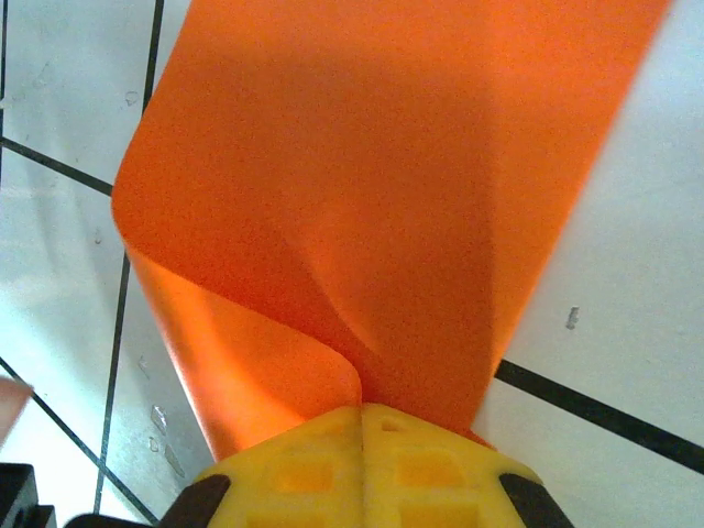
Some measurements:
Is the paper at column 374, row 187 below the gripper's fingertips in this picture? no
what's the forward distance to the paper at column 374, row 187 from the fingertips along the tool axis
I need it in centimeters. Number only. 2
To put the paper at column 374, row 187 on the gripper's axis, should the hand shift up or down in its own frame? up
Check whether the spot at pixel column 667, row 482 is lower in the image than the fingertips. yes
